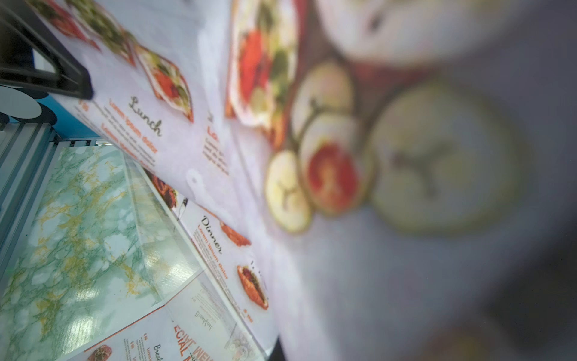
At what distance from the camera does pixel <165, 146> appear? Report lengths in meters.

It's about 0.106 meters away.

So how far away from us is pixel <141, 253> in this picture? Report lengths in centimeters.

About 39.3 centimeters.

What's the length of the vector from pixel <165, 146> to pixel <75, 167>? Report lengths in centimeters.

My estimate is 55.9 centimeters.

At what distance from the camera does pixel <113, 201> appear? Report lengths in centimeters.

About 43.4 centimeters from the camera.

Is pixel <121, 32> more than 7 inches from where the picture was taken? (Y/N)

N

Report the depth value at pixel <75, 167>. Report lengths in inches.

17.9 inches.

